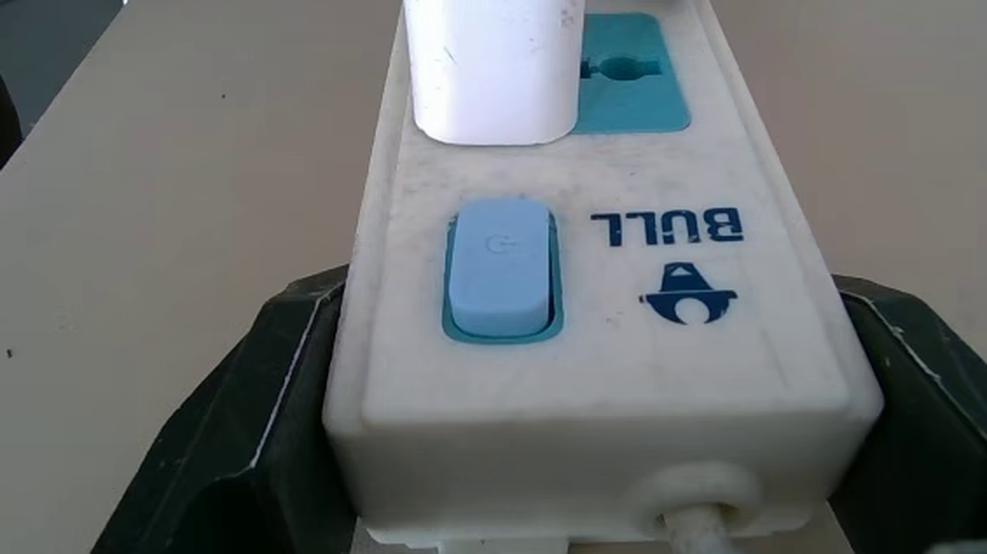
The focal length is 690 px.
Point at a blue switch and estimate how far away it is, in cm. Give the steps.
Pixel: (500, 268)
Edges: (446, 269), (556, 269)
Span in pixels = 556 - 446 = 110 px
True span ≈ 1.2 cm
Distance from the camera = focal length * true span / span in pixels = 690 * 1.2 / 110 = 7.5 cm
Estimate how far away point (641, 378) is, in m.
0.067
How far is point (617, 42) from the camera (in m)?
0.109
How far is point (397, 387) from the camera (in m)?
0.067
